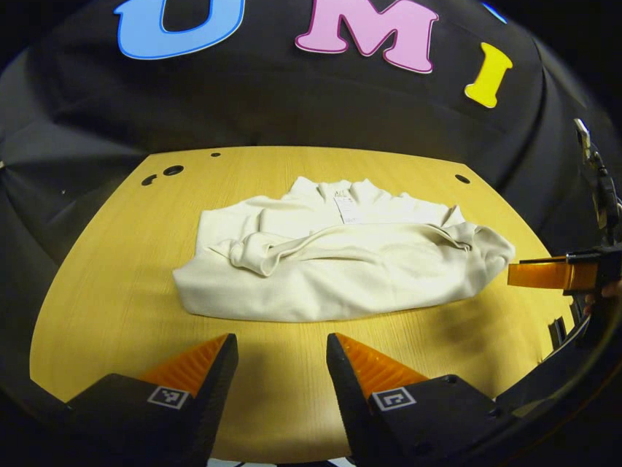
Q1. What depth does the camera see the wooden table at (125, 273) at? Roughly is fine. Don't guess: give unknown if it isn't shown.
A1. I'd say 0.26 m.

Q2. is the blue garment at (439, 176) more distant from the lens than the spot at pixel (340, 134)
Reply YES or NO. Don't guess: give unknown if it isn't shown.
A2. unknown

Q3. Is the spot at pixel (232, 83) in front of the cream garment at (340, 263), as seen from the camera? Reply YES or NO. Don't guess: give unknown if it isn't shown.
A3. NO

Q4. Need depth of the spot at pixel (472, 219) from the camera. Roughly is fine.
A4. Maybe 0.46 m.

